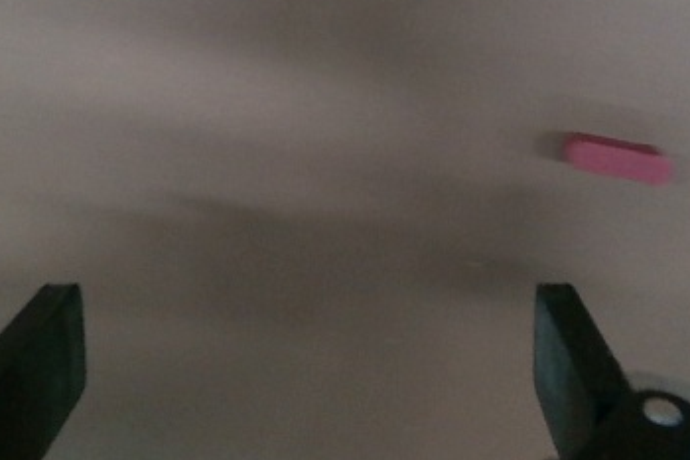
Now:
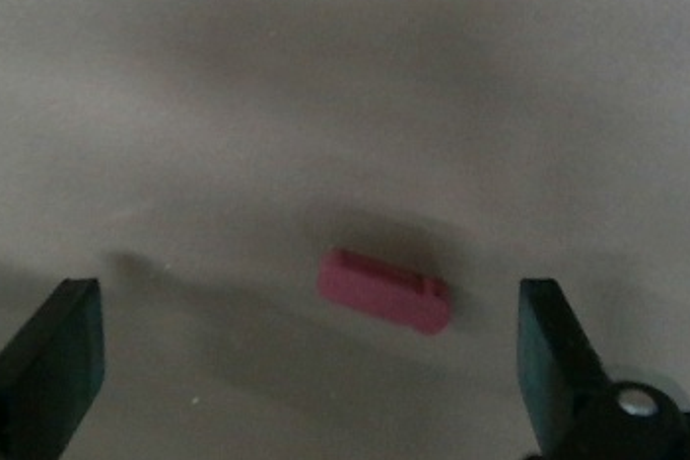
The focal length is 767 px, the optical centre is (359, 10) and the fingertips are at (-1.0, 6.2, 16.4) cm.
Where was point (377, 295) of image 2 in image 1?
[615, 161]
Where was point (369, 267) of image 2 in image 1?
[604, 143]
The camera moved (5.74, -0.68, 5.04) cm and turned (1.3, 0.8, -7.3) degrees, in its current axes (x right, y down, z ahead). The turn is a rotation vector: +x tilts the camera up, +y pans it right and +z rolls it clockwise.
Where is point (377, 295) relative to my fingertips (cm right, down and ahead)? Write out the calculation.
In image 1: (615, 161)
Lens distortion: small
Corrected for the turn = (615, 161) rotated by (-1.3, -0.8, 7.3) degrees = (582, 209)
Parallax in x = 582 - 377 = 205 px
Pixels from centre = 582 - 359 = 223 px
Depth = (focal length · move right - pixels from centre · move ahead) / parallax = (767 · 5.74 - 223 · 5.04) / 205 = (4402.58 - 1123.92) / 205 = 3278.66 / 205 = 16.0 cm
Right of the camera = (x - centre x) · depth / focal length = (377 - 359) · 16.0 / 767 = 0.4 cm
Down from the camera = (y - centre y) · depth / focal length = (295 - 10) · 16.0 / 767 = 5.9 cm
Offset = (right, down, depth) - fingertips = (0.4, 5.9, 16.0) - (-1.0, 6.2, 16.4) = (1.4, -0.3, -0.4) cm
Between the fingers? yes
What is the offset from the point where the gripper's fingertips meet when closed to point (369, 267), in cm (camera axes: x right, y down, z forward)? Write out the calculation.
In image 1: (604, 143)
Lens distortion: small
Corrected for the turn = (604, 143) rotated by (-1.3, -0.8, 7.3) degrees = (573, 190)
Parallax in x = 573 - 369 = 204 px
Pixels from centre = 573 - 359 = 214 px
Depth = (focal length · move right - pixels from centre · move ahead) / parallax = (767 · 5.74 - 214 · 5.04) / 204 = (4402.58 - 1078.56) / 204 = 3324.02 / 204 = 16.3 cm
Right of the camera = (x - centre x) · depth / focal length = (369 - 359) · 16.3 / 767 = 0.2 cm
Down from the camera = (y - centre y) · depth / focal length = (267 - 10) · 16.3 / 767 = 5.5 cm
Offset = (right, down, depth) - fingertips = (0.2, 5.5, 16.3) - (-1.0, 6.2, 16.4) = (1.2, -0.7, -0.1) cm
Between the fingers? yes
